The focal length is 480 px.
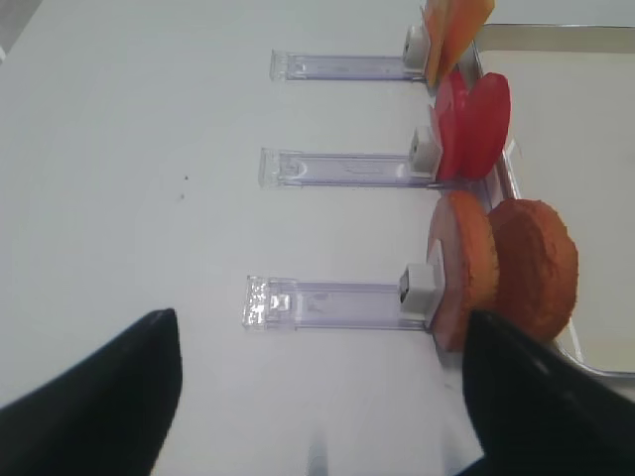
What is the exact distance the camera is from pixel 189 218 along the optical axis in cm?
38.8

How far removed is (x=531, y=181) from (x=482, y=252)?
188 mm

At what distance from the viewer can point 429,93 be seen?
0.474 meters

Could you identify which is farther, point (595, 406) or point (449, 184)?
point (449, 184)

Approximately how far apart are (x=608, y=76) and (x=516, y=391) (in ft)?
1.607

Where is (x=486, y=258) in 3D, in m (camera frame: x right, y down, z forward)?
(0.087, 0.022, 0.253)

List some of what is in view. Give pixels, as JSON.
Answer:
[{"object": "bun halves", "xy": [506, 269]}]

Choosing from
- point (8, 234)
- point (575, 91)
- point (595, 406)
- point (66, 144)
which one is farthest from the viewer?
point (575, 91)

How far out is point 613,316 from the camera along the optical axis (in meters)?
0.341

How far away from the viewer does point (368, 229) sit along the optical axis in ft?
1.255

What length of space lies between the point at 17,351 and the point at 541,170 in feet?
1.381

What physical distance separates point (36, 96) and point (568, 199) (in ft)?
1.604

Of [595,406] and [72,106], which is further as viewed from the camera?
[72,106]

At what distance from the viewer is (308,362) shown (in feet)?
1.051

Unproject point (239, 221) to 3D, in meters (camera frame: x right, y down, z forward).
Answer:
(-0.063, 0.005, 0.386)

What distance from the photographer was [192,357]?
32.1 cm

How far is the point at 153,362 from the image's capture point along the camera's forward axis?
0.362 feet

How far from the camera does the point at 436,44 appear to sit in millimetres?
433
